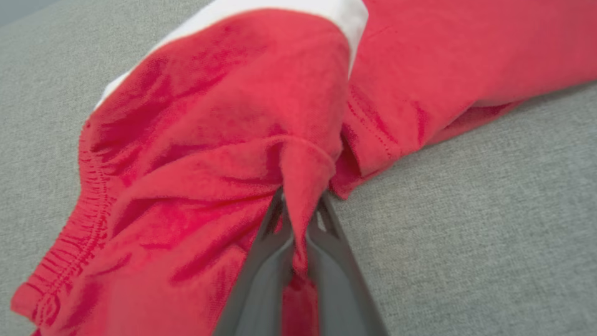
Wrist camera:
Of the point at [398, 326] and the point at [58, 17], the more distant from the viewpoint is the point at [58, 17].
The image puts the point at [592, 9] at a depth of 5.7 inches.
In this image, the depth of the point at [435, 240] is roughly 5.5 inches.
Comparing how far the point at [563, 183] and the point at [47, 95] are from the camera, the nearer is the point at [563, 183].
